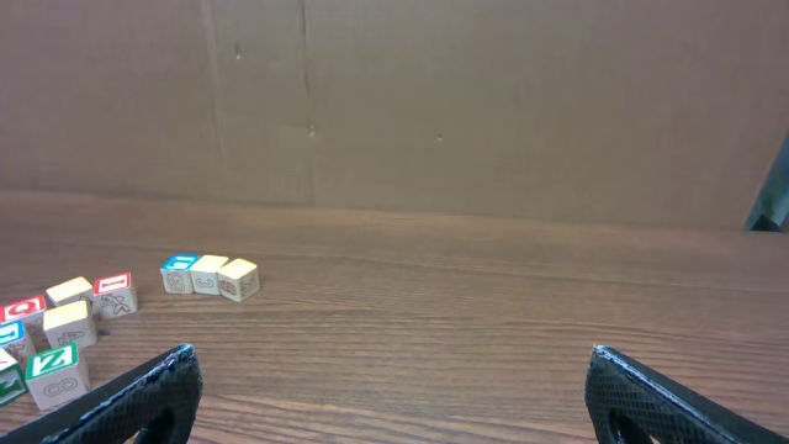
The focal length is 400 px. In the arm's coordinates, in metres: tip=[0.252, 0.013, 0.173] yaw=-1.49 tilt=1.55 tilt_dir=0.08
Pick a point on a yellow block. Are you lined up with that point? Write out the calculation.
Yellow block: pixel (58, 316)
Where the gripper would land if lowered straight down: below the picture
Error right in the picture ~ -0.287 m
Error up in the picture ~ 0.203 m
Picture right, in the arm's axes = (cos(yaw), sin(yaw)) = (cos(-1.49), sin(-1.49)) = (0.081, -0.997)
Picture up, in the arm's axes = (-sin(yaw), cos(yaw)) = (0.997, 0.081)
Move = error right * picture right + error up * picture up = -0.287 * (0.081, -0.997) + 0.203 * (0.997, 0.081) = (0.179, 0.303) m
New position = tip + move = (0.252, 0.013) + (0.179, 0.303) = (0.431, 0.316) m
Distance to move = sqrt(0.179**2 + 0.303**2) = 0.352 m
Lined up (within 0.02 m)? 0.352 >= 0.02, so no
